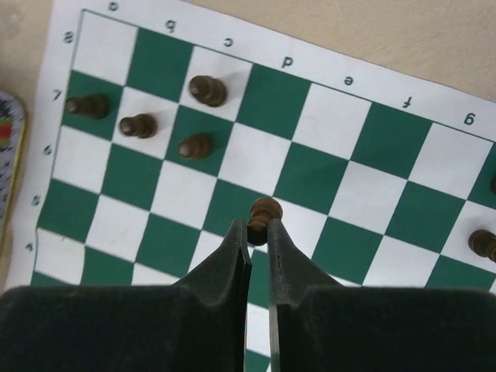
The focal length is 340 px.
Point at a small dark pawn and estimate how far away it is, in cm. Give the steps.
Location: (208, 92)
Opposite edges: (203, 103), (212, 77)
Span in the image = sqrt((212 - 203)^2 + (103 - 77)^2) = 28 px
Physical span ≈ 1.4 cm
Depth = focal length * physical span / span in the image = 340 * 1.4 / 28 = 17.0 cm
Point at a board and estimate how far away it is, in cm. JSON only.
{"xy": [377, 150], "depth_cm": 20.2}
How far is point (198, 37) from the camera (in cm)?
20.1
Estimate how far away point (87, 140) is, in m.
0.221
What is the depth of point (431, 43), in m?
0.188
